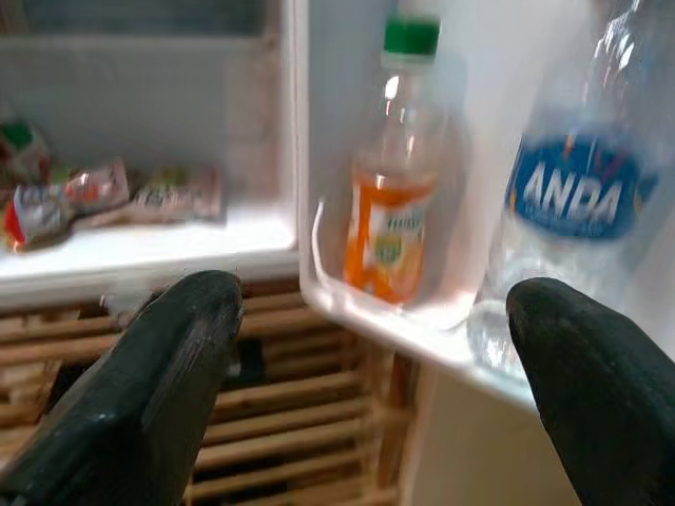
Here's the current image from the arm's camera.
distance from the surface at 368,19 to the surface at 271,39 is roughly 24.0 cm
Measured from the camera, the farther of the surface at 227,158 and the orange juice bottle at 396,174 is the surface at 227,158.
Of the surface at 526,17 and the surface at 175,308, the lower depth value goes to the surface at 175,308.
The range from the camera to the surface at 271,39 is 45.6 cm.
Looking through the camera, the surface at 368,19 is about 25.3 cm away.
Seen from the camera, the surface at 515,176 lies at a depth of 21.3 cm.
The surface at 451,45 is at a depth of 25.2 cm.
